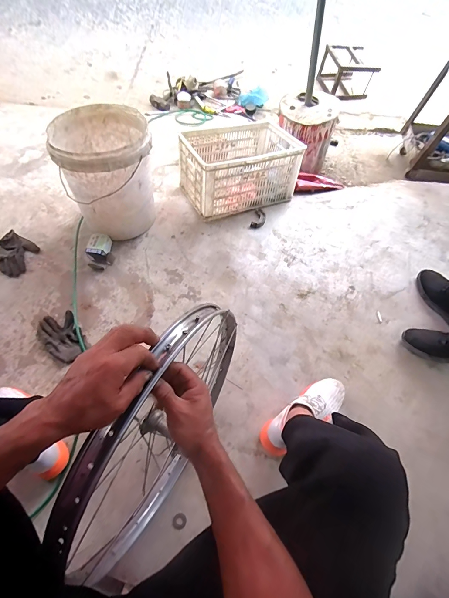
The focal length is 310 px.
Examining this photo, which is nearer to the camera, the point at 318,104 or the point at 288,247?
the point at 288,247

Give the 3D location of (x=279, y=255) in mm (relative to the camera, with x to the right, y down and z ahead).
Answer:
(208, -167, 1192)

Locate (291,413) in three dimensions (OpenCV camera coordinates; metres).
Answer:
(0.165, 0.282, 0.776)

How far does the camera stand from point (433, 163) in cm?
175.0

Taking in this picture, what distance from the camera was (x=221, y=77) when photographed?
217.4 cm

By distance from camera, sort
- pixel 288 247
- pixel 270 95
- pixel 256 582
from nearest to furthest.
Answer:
pixel 256 582 → pixel 288 247 → pixel 270 95

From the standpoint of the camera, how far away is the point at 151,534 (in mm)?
743

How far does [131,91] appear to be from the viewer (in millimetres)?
2088

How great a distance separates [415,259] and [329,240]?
32.5cm

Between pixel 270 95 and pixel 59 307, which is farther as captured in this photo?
pixel 270 95

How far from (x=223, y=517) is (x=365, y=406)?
0.662 m

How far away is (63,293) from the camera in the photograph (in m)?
1.040

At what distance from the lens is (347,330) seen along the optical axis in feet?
3.395

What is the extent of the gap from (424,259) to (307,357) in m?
0.646

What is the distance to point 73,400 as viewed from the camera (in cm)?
33.5

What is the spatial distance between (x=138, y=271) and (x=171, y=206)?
0.359 meters

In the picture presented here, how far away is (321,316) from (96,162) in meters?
0.852

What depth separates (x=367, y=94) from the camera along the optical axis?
2151 mm

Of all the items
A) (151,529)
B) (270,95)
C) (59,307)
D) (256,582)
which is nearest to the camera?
(256,582)

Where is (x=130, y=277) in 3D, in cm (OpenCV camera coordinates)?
(-33.5, -7.7, 110.9)

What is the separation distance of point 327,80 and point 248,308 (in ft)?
6.772

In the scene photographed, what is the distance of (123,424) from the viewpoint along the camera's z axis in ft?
1.236

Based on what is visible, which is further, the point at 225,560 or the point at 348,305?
the point at 348,305
